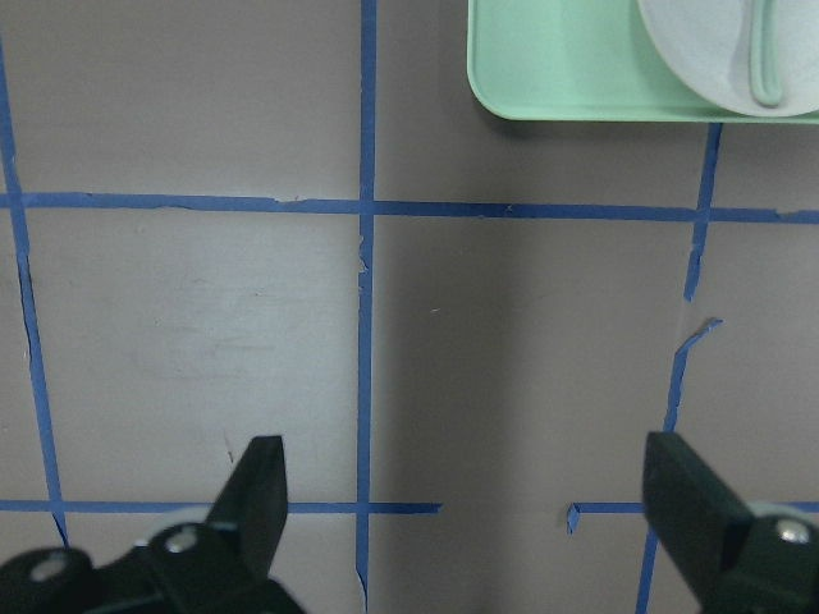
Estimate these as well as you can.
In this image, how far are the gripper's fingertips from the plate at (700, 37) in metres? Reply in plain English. The distance from the fingertips to the plate at (700, 37) is 0.359 metres.
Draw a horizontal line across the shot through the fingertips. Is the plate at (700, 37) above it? Yes.
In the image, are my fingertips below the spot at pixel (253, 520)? No.
